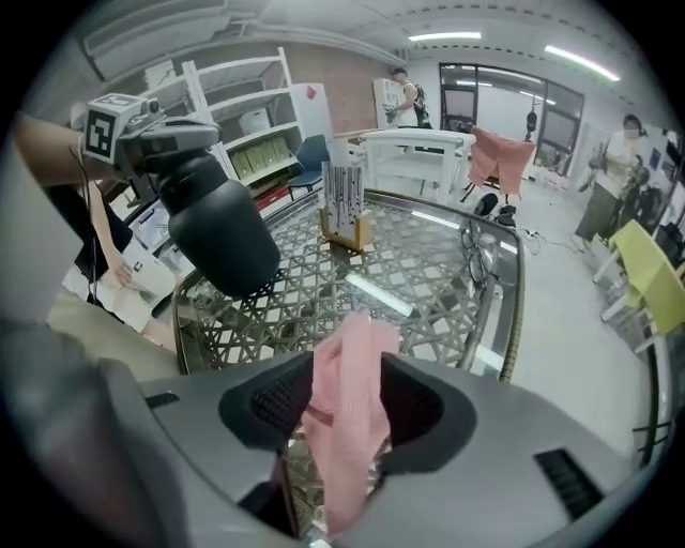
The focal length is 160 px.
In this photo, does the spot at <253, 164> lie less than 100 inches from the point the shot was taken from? yep
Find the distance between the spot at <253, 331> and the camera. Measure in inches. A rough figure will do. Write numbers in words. nine inches
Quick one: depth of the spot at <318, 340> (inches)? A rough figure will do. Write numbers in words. eight inches
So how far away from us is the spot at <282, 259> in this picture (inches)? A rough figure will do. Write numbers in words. thirteen inches
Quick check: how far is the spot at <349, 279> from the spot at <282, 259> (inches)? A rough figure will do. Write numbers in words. six inches
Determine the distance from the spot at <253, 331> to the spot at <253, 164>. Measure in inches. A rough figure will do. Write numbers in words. eighty-five inches
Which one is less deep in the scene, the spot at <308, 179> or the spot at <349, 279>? the spot at <349, 279>
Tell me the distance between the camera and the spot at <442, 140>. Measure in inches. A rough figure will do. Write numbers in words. twenty-three inches
